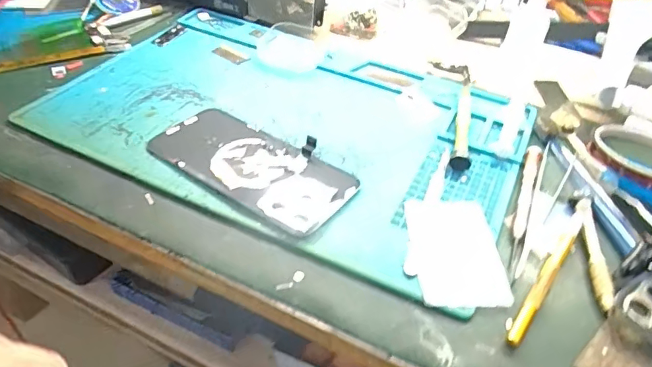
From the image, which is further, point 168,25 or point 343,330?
point 168,25

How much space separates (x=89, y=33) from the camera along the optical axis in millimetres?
494

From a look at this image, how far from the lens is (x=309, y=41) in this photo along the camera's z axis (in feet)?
1.637

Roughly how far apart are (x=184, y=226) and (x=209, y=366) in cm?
15.2

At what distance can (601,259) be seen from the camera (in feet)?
1.027

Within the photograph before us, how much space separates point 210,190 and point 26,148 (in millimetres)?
152

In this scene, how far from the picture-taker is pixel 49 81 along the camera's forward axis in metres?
0.436

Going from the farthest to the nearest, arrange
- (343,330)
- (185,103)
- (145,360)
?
(145,360), (185,103), (343,330)

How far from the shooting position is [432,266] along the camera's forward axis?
31.0 centimetres

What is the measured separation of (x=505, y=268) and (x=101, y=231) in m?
0.268

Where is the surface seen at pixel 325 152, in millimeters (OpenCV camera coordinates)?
(-1, -24, 379)

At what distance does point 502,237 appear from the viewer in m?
0.334

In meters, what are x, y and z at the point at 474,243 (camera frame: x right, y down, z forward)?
(0.100, 0.040, 0.328)

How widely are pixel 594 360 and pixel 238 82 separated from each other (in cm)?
34.8

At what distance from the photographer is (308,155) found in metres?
0.374

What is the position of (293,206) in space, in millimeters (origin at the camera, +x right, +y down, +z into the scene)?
(-22, 16, 338)

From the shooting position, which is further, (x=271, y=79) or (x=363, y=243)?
(x=271, y=79)

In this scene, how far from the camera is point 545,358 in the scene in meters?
0.273

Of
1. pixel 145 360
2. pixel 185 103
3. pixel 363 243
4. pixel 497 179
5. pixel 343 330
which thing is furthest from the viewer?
pixel 145 360

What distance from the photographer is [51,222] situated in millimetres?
362

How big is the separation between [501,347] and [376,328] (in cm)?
7.0

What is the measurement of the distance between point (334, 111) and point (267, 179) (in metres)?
0.103

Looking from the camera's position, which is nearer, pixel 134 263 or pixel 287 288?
pixel 287 288
